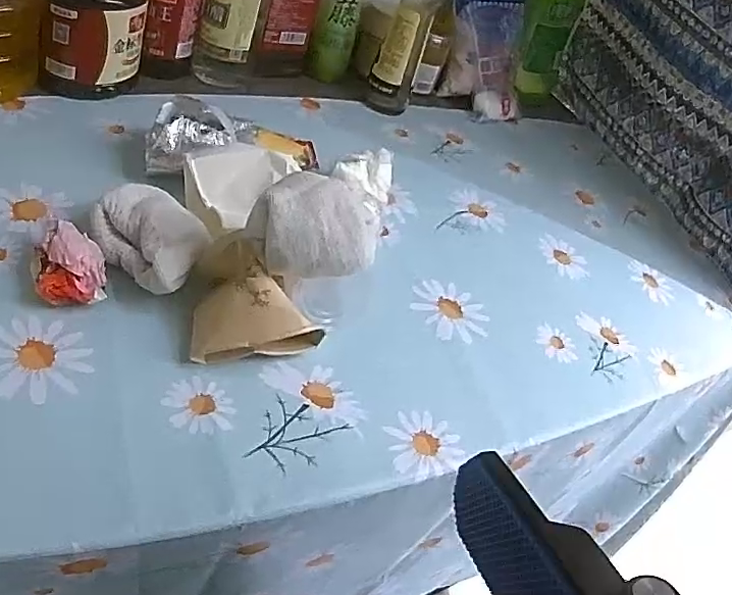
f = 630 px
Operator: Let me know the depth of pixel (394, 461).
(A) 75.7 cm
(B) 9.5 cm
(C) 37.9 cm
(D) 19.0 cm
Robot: C
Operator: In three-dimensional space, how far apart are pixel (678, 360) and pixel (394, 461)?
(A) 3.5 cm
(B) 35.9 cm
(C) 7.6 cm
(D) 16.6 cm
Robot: B
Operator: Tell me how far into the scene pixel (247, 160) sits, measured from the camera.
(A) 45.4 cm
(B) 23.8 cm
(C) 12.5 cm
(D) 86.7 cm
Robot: A
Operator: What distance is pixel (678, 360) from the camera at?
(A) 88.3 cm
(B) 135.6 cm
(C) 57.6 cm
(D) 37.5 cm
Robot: C
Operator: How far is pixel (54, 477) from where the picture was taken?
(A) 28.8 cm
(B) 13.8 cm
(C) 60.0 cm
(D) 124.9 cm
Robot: A
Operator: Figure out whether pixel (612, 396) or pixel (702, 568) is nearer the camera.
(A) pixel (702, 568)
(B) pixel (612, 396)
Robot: B
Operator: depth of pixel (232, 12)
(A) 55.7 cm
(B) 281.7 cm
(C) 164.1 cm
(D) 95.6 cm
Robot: A
